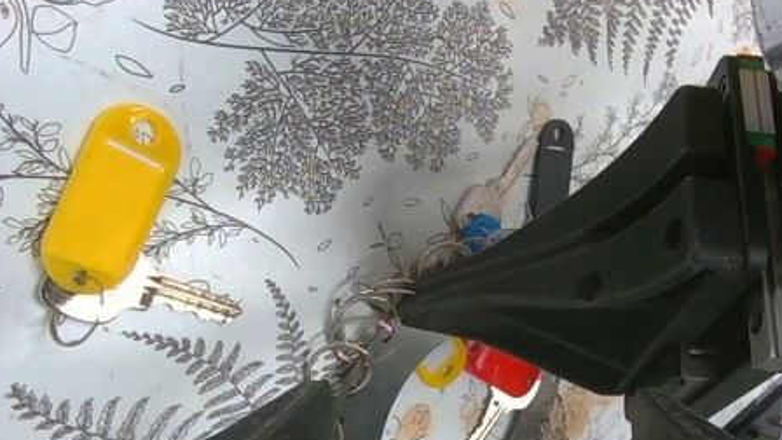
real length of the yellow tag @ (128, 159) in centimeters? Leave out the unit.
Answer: 4.9
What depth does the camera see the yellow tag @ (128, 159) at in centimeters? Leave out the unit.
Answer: 16.7
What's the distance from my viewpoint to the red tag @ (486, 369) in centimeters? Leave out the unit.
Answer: 29.1
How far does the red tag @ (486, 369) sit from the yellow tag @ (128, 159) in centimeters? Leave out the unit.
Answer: 16.3
